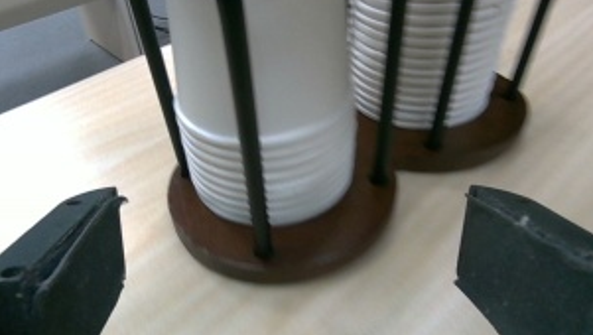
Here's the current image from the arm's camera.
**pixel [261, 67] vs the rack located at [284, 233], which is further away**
rack located at [284, 233]

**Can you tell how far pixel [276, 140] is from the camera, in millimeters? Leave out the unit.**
150

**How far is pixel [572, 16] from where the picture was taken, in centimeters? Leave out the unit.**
34.8

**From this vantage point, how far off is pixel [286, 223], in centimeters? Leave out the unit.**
17.7

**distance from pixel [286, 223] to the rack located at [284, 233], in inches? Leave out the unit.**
0.2

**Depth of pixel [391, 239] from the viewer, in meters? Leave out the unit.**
0.186

